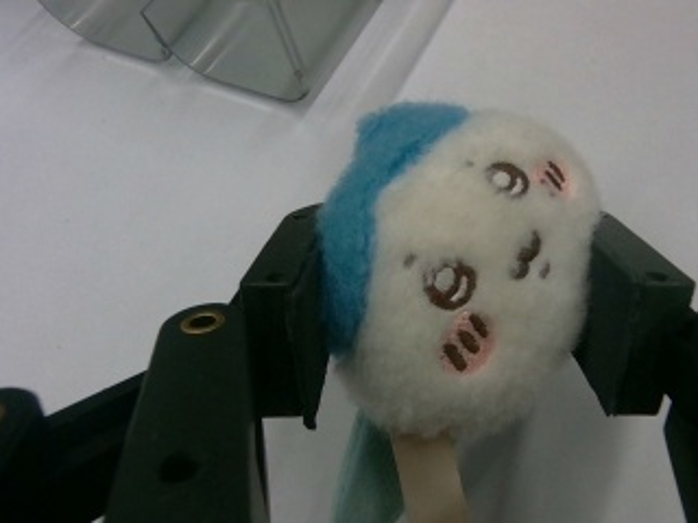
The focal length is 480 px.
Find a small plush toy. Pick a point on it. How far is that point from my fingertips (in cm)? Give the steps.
Where the fingertips would meet: pixel (452, 270), depth: about 11.2 cm
Small plush toy: pixel (459, 212), depth: about 7.7 cm
Forward = object depth - fingertip depth = 7.7 - 11.2 = -3.5 cm
Right of the fingertips: about -0.2 cm
Down from the fingertips: about -1.0 cm
Straight-line distance = sqrt(forward^2 + right^2 + down^2) = sqrt((-3.5)^2 + (-0.2)^2 + (-1.0)^2) = 3.6 cm
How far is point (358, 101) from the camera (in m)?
0.17
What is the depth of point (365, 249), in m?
0.08
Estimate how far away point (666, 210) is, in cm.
13.6
